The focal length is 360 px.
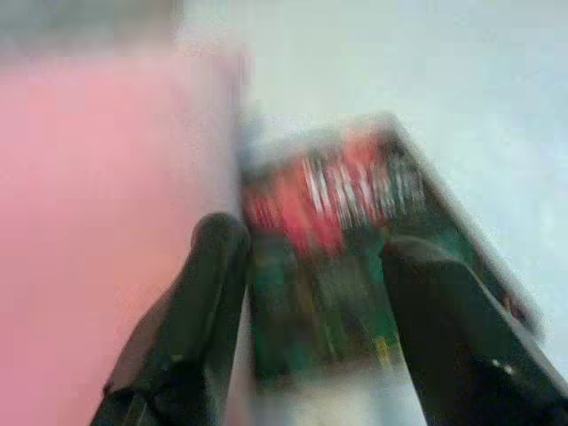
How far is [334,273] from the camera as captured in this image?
0.219m

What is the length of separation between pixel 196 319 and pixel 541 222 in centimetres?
23.6

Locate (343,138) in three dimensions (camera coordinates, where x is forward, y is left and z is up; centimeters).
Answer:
(31.6, -5.0, 6.6)

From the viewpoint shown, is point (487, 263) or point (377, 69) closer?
point (487, 263)

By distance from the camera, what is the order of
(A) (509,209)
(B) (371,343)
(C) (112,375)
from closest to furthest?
(C) (112,375) → (B) (371,343) → (A) (509,209)

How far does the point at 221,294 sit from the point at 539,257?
8.17 inches

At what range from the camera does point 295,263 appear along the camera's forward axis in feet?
0.753

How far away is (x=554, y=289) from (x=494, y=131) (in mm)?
148

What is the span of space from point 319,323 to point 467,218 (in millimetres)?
119

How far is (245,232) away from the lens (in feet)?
0.326

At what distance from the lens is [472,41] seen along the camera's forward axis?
41.1 cm

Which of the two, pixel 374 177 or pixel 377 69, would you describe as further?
pixel 377 69

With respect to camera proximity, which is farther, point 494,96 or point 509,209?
point 494,96

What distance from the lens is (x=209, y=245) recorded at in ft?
0.262

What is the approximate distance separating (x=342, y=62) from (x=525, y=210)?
28.5 centimetres

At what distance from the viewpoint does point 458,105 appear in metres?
0.324

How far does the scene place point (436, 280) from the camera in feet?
0.235

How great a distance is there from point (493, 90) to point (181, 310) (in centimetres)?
36.5

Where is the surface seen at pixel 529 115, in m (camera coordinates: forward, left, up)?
(0.297, -0.200, 0.082)

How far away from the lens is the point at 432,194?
25.1 cm

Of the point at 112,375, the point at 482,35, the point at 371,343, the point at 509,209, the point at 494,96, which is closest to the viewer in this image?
the point at 112,375

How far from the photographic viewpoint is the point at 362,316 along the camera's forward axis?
197 millimetres

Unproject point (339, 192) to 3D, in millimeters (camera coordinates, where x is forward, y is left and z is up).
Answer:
(268, -39, 16)
